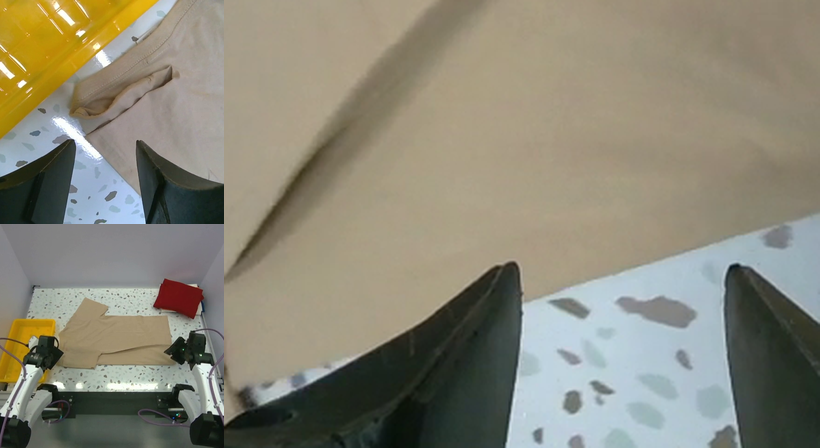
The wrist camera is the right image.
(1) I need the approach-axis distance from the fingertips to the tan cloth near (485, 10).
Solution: Roughly 125 millimetres ahead of the tips.
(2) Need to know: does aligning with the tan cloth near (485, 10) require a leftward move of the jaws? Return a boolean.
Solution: True
